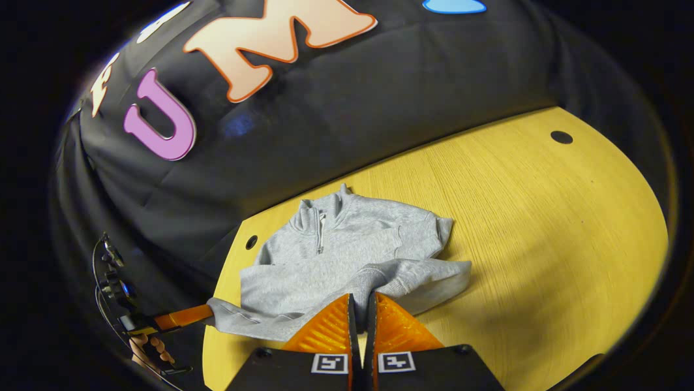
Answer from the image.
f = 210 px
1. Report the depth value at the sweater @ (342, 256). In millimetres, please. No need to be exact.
around 340 millimeters
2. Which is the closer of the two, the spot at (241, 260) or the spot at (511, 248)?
the spot at (511, 248)
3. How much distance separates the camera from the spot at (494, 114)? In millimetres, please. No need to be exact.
around 383 millimeters
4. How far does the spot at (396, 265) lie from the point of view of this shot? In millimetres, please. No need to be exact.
around 171 millimeters
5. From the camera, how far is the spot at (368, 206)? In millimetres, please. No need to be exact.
around 393 millimeters
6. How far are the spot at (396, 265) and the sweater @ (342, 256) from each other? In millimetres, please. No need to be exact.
around 182 millimeters
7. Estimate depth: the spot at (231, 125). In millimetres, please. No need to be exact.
around 443 millimeters
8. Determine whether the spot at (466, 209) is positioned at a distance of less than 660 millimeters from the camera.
yes
